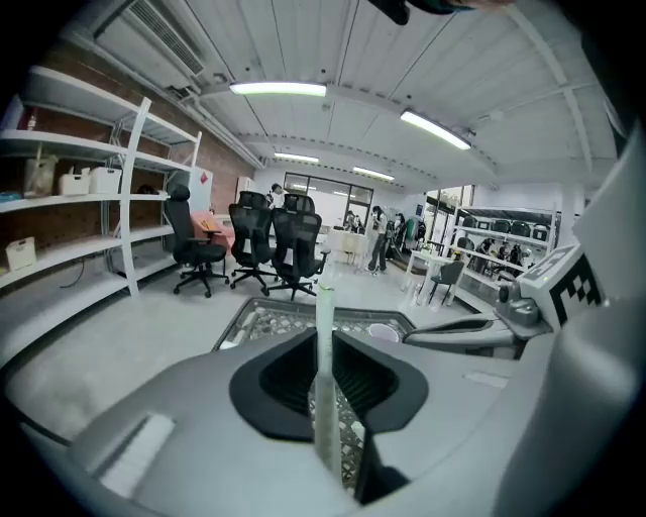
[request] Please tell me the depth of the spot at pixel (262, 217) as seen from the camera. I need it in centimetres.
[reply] approx. 152.3 centimetres
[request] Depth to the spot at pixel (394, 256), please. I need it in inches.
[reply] approx. 196.0 inches
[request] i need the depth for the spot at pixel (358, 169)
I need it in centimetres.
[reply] approx. 375.1 centimetres
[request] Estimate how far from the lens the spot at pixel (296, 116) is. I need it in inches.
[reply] approx. 91.5 inches
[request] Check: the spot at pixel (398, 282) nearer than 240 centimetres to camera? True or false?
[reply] false
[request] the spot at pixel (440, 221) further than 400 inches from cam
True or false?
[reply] false
